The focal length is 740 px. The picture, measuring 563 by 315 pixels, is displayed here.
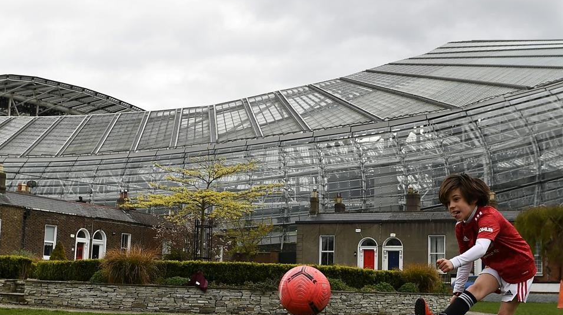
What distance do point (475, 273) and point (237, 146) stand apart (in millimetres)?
19779

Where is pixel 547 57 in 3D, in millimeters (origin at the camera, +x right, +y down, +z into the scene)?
(18803, -7068, 52463)

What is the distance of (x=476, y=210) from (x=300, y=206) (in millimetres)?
37886

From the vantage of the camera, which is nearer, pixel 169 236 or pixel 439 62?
pixel 169 236

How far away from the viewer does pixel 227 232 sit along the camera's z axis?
40442 millimetres

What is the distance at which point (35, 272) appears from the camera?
21.5 meters

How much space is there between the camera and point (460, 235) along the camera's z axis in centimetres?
791

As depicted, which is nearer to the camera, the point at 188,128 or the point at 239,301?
the point at 239,301

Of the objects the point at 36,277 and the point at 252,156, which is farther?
the point at 252,156

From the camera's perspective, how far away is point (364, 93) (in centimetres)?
5478

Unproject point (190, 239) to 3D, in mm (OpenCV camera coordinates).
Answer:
(-4556, 4070, 36862)

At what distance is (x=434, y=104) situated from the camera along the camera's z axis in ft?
157

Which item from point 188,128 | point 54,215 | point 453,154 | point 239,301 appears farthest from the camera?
point 188,128

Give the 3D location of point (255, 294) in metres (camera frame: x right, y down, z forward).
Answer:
(-0.68, 3.57, 19.37)

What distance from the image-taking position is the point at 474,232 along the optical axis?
7696 millimetres

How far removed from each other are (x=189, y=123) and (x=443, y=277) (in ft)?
93.2

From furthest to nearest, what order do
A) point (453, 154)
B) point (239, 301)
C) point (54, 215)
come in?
1. point (453, 154)
2. point (54, 215)
3. point (239, 301)

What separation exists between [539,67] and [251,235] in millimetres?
23523

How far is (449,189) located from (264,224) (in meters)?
37.3

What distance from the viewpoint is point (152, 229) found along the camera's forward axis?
4371cm

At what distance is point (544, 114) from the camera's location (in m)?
43.4

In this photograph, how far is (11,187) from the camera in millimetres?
51879

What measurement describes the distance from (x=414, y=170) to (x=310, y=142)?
7.34 metres
